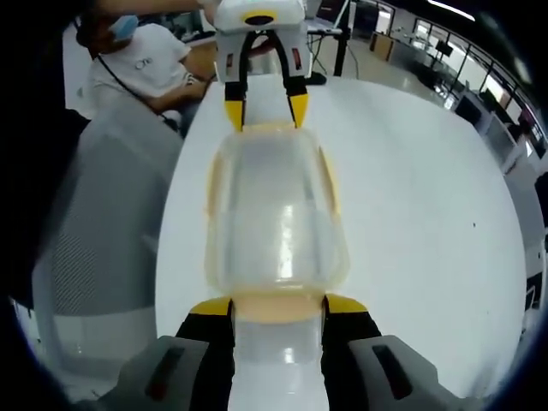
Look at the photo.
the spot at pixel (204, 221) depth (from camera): 9.1 in
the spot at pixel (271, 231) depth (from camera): 7.0 in
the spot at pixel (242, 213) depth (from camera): 7.4 in
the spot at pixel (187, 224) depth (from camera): 9.0 in
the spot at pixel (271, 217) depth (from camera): 7.3 in
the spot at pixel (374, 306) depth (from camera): 7.0 in
